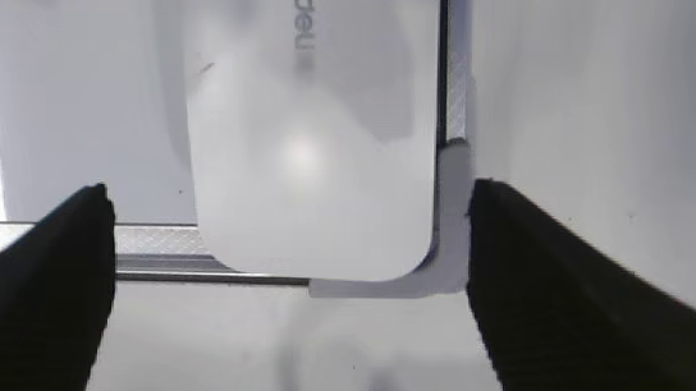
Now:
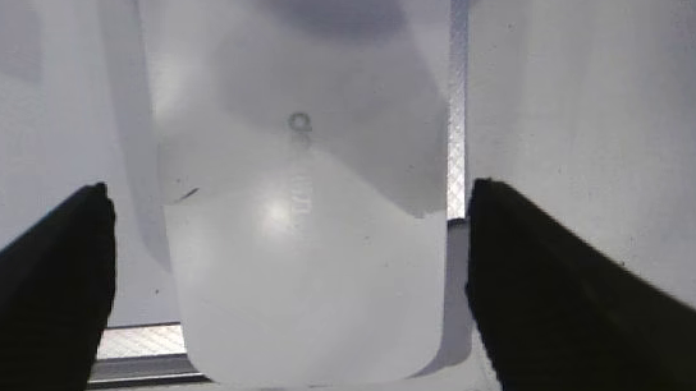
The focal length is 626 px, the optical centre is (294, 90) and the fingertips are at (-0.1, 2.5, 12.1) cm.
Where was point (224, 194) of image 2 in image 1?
[235, 68]
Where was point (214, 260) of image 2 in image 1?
[226, 138]
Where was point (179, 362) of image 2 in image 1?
[204, 262]
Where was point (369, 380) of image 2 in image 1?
[363, 277]
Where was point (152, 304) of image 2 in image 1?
[176, 204]
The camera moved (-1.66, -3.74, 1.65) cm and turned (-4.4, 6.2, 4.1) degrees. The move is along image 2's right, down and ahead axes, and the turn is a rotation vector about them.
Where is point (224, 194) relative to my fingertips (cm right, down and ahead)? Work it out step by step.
In image 1: (235, 68)
Lens distortion: small
Corrected for the turn = (235, 68) rotated by (4.4, -6.2, -4.1) degrees = (162, 26)
Disparity in y = 26 - 194 = -168 px
Pixels from centre = 26 - 90 = -64 px
Depth = (focal length * move down - pixels from centre * move ahead) / disparity = (626 * (-3.74) - (-64) * 1.65) / (-168) = (-2341.24 - (-105.6)) / (-168) = -2235.64 / (-168) = 13.3 cm
Right of the camera = (x - centre x) * depth / focal length = (224 - 294) * 13.3 / 626 = -1.5 cm
Down from the camera = (y - centre y) * depth / focal length = (194 - 90) * 13.3 / 626 = 2.2 cm
From the fingertips = (right, down, depth) - fingertips = (-1.5, 2.2, 13.3) - (-0.1, 2.5, 12.1) = (-1.4, -0.3, 1.2) cm
Between the fingers? maybe
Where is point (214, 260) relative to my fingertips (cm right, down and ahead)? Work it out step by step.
In image 1: (226, 138)
Lens distortion: small
Corrected for the turn = (226, 138) rotated by (4.4, -6.2, -4.1) degrees = (159, 97)
Disparity in y = 97 - 260 = -163 px
Pixels from centre = 97 - 90 = 7 px
Depth = (focal length * move down - pixels from centre * move ahead) / disparity = (626 * (-3.74) - 7 * 1.65) / (-163) = (-2341.24 - 11.55) / (-163) = -2352.79 / (-163) = 14.4 cm
Right of the camera = (x - centre x) * depth / focal length = (214 - 294) * 14.4 / 626 = -1.8 cm
Down from the camera = (y - centre y) * depth / focal length = (260 - 90) * 14.4 / 626 = 3.9 cm
From the fingertips = (right, down, depth) - fingertips = (-1.8, 3.9, 14.4) - (-0.1, 2.5, 12.1) = (-1.7, 1.4, 2.3) cm
Between the fingers? no
